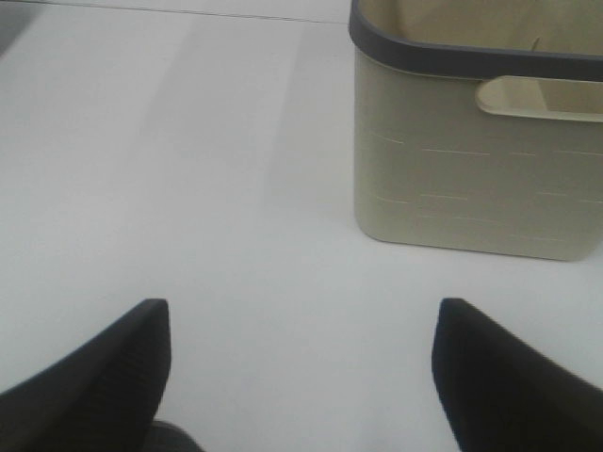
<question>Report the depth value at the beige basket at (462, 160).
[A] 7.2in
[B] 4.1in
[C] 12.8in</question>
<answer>[C] 12.8in</answer>
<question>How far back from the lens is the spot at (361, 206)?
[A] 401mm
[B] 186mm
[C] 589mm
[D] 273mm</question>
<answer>[A] 401mm</answer>
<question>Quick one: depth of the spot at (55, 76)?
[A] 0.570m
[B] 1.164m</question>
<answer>[A] 0.570m</answer>
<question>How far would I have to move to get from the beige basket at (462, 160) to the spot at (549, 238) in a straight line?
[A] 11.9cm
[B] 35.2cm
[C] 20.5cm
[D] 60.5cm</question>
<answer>[A] 11.9cm</answer>
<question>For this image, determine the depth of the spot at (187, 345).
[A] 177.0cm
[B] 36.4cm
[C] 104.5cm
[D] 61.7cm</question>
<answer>[B] 36.4cm</answer>
